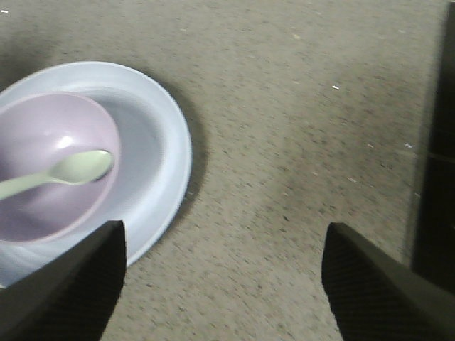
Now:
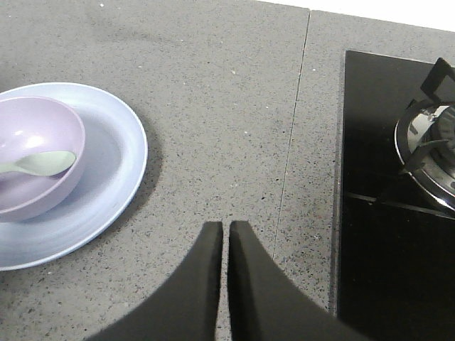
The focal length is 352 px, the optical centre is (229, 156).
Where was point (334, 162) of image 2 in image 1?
[419, 169]
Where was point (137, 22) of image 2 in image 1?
out of view
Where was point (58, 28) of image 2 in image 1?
out of view
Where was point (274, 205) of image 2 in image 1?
hidden
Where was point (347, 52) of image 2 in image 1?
[450, 4]
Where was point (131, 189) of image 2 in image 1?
[172, 204]
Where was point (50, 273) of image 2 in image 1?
hidden
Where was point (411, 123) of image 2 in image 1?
out of view
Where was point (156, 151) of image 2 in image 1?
[200, 146]
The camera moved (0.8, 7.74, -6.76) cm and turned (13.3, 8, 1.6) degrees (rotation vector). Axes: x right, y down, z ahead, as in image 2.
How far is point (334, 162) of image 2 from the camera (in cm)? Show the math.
Match in image 1: (419, 169)
Lens distortion: small
With the camera's turn undone = (419, 169) rotated by (-13.3, -8, -1.6) degrees = (366, 245)
Parallax in y = 245 − 162 = 83 px
Pixels from centre = 245 − 156 = 89 px
Depth = (focal length × move down − pixels from centre × move ahead) ÷ parallax = (352 × 7.74 − 89 × (-6.76)) ÷ 83 = (2724.48 − (-601.64)) ÷ 83 = 3326.12 ÷ 83 = 40.1 cm
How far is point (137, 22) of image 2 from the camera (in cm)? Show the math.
Match in image 1: out of view, so can't triangulate
Estimated depth ≈ 55.9 cm
